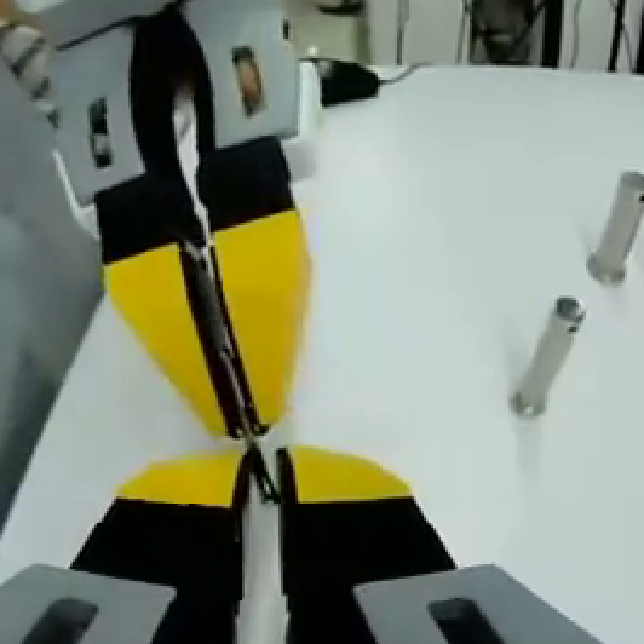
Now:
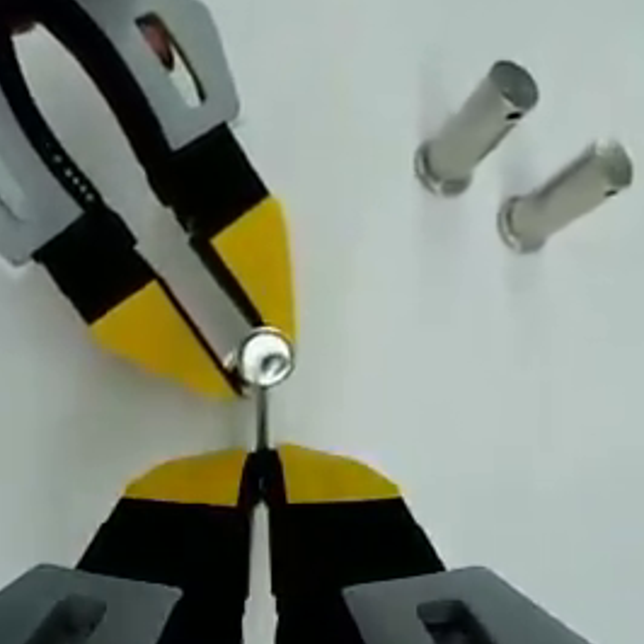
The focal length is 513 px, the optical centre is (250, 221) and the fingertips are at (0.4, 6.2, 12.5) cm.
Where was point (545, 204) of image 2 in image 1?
out of view
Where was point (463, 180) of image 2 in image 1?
[622, 270]
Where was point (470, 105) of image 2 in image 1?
[613, 216]
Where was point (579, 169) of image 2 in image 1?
out of view
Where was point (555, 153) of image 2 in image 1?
out of view
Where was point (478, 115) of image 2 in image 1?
[618, 218]
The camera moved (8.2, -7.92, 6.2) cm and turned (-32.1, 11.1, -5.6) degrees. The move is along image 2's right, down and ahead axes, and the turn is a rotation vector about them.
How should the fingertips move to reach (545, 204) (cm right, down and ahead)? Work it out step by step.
Match in image 1: out of view, so can't triangulate
Depth ≈ 17.0 cm
Right of the camera ≈ 11.1 cm
Down from the camera ≈ -0.6 cm
From the fingertips = (right, down, depth) - fingertips = (11.1, -0.6, 17.0) - (0.4, 6.2, 12.5) = (10.7, -6.8, 4.5) cm
Is that point where the fingertips would close? no
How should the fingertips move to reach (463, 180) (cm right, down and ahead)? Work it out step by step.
Match in image 1: (622, 270)
Lens distortion: too large to triangulate
Depth ≈ 19.5 cm
Right of the camera ≈ 8.7 cm
Down from the camera ≈ -1.7 cm
From the fingertips = (right, down, depth) - fingertips = (8.7, -1.7, 19.5) - (0.4, 6.2, 12.5) = (8.3, -7.9, 7.0) cm
Is that point where the fingertips would close? no
